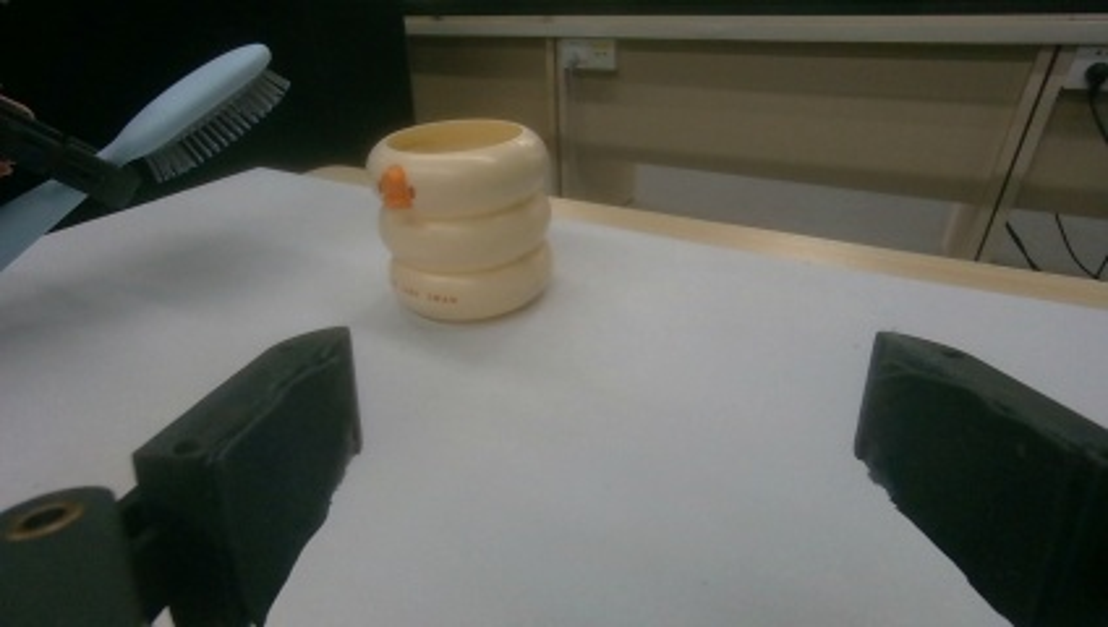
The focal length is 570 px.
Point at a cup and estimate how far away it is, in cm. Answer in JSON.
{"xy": [466, 220], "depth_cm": 30.5}
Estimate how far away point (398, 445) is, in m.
0.252
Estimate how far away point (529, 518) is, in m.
0.215
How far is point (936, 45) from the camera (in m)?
1.306
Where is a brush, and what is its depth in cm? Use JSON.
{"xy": [184, 111], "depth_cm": 35.4}
